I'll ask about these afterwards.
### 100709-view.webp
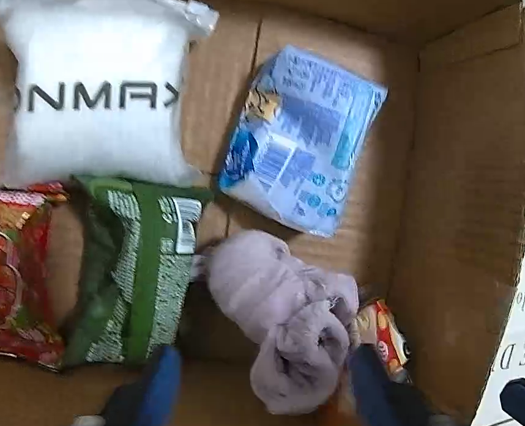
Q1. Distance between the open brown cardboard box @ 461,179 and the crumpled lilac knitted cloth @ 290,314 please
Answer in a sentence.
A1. The Euclidean distance from the open brown cardboard box @ 461,179 to the crumpled lilac knitted cloth @ 290,314 measures 132 mm.

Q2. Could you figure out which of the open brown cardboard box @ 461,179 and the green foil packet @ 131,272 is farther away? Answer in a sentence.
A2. Checking the open brown cardboard box @ 461,179 against the green foil packet @ 131,272, the farther from the camera turns out to be the open brown cardboard box.

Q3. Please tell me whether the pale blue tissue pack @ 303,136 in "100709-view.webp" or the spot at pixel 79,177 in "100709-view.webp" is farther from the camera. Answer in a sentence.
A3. Of the two, the pale blue tissue pack @ 303,136 in "100709-view.webp" and the spot at pixel 79,177 in "100709-view.webp", the farther is the pale blue tissue pack @ 303,136 in "100709-view.webp".

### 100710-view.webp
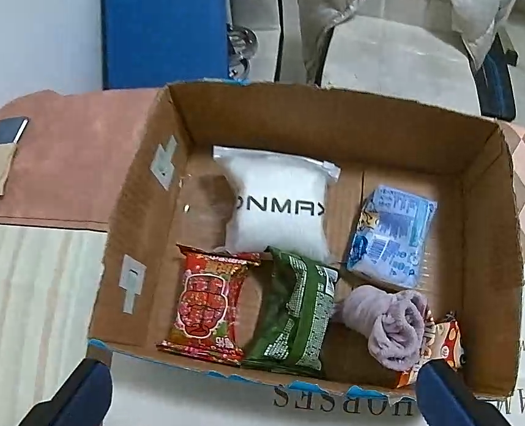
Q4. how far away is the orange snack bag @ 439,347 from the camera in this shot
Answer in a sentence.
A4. In this image, the depth of the orange snack bag @ 439,347 is roughly 278 mm.

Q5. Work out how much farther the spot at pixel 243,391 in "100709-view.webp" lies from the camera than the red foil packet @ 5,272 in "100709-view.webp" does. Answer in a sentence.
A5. From the camera, the spot at pixel 243,391 in "100709-view.webp" is more distant than the red foil packet @ 5,272 in "100709-view.webp" by 34 mm.

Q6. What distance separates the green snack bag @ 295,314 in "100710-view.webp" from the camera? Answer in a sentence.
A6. From where the picture was taken, the green snack bag @ 295,314 in "100710-view.webp" is about 309 mm away.

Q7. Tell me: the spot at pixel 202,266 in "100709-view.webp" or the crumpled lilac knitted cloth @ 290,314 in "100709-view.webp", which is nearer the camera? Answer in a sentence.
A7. Of the spot at pixel 202,266 in "100709-view.webp" and the crumpled lilac knitted cloth @ 290,314 in "100709-view.webp", the lower depth value goes to the crumpled lilac knitted cloth @ 290,314 in "100709-view.webp".

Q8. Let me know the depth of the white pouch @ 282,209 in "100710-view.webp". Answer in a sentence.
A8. From the lens, the white pouch @ 282,209 in "100710-view.webp" is about 341 mm away.

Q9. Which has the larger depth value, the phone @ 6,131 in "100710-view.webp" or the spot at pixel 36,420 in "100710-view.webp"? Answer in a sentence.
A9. When the phone @ 6,131 in "100710-view.webp" and the spot at pixel 36,420 in "100710-view.webp" are compared by camera distance, the farther is the phone @ 6,131 in "100710-view.webp".

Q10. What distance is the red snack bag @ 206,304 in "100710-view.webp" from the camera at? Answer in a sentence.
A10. In camera coordinates, the red snack bag @ 206,304 in "100710-view.webp" has a depth of 325 mm.

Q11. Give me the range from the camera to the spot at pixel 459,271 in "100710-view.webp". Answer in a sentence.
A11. The camera sees the spot at pixel 459,271 in "100710-view.webp" at a depth of 359 mm.

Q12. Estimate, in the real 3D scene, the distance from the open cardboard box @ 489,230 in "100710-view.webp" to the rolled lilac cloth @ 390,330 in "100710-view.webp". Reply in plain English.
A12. Straight-line distance, the open cardboard box @ 489,230 in "100710-view.webp" to the rolled lilac cloth @ 390,330 in "100710-view.webp": 152 mm.

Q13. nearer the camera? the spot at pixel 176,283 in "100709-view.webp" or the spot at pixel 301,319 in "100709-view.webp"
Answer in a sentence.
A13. From the camera's viewpoint, the closer of the spot at pixel 176,283 in "100709-view.webp" and the spot at pixel 301,319 in "100709-view.webp" is the spot at pixel 301,319 in "100709-view.webp".

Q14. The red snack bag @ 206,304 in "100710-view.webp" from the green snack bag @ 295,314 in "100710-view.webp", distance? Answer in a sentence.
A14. The actual distance between the red snack bag @ 206,304 in "100710-view.webp" and the green snack bag @ 295,314 in "100710-view.webp" is close to 80 mm.

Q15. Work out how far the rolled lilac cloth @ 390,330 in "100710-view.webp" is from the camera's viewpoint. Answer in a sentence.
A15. The rolled lilac cloth @ 390,330 in "100710-view.webp" lies at roughly 263 mm from the camera.

